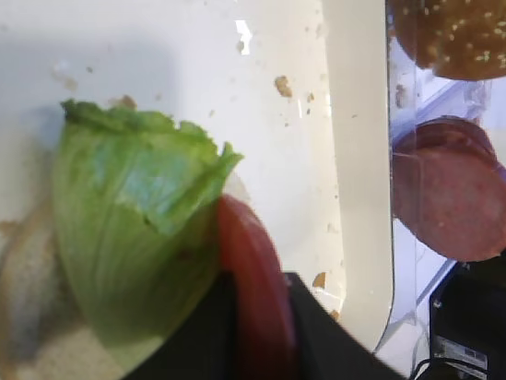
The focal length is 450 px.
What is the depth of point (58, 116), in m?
0.12
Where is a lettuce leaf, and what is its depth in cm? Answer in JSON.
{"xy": [131, 231], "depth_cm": 10.8}
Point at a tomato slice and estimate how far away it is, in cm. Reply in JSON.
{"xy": [253, 305], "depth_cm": 9.5}
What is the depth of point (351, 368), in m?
0.07
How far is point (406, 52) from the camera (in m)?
0.21
